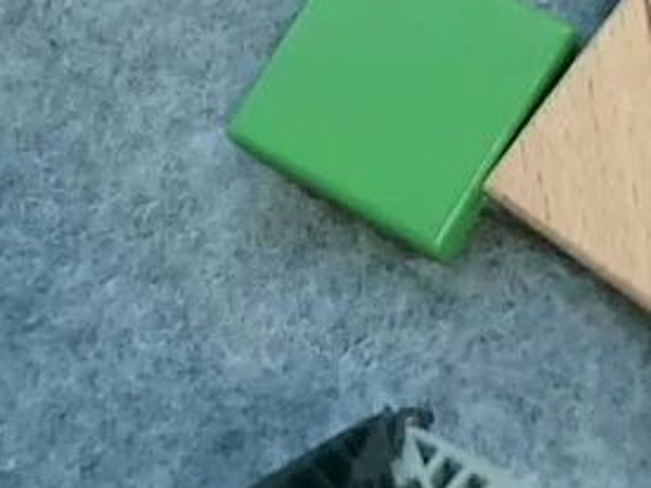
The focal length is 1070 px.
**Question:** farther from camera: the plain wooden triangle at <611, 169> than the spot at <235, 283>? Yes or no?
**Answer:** No

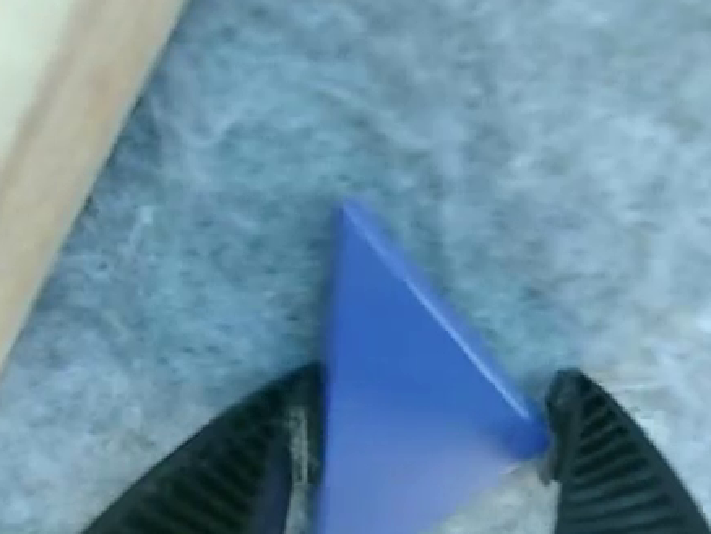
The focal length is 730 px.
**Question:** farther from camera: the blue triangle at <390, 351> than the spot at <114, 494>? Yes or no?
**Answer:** No

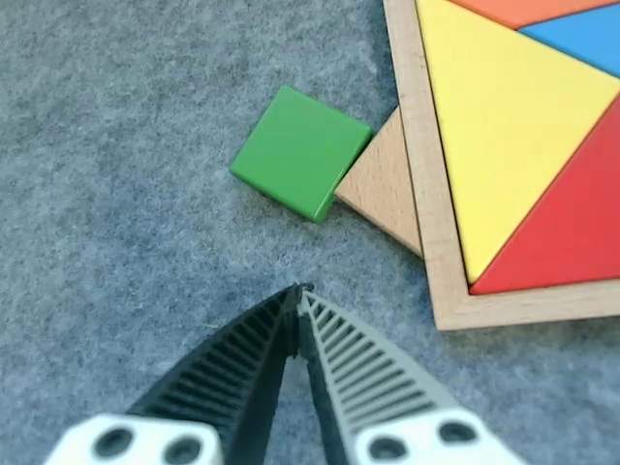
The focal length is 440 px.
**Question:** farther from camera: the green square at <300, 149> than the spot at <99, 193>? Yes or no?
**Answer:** No

